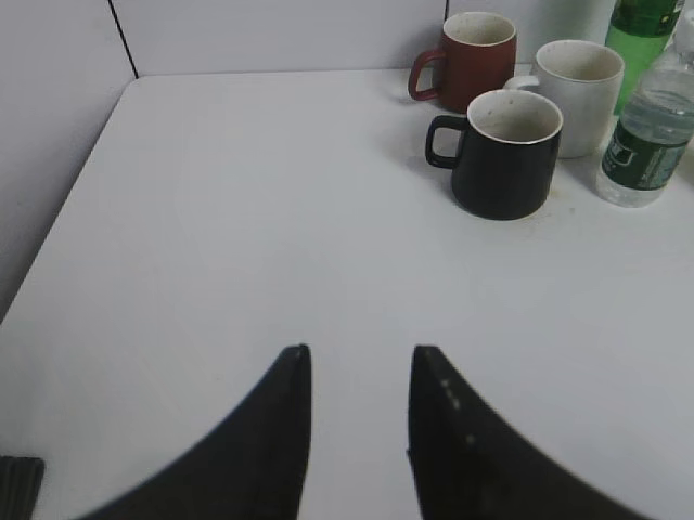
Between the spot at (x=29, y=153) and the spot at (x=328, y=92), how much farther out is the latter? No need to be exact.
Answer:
~130mm.
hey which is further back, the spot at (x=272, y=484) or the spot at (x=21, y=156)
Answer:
The spot at (x=21, y=156).
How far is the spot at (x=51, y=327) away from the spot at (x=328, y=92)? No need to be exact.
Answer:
~398mm.
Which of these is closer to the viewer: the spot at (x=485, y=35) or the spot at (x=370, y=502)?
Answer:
The spot at (x=370, y=502).
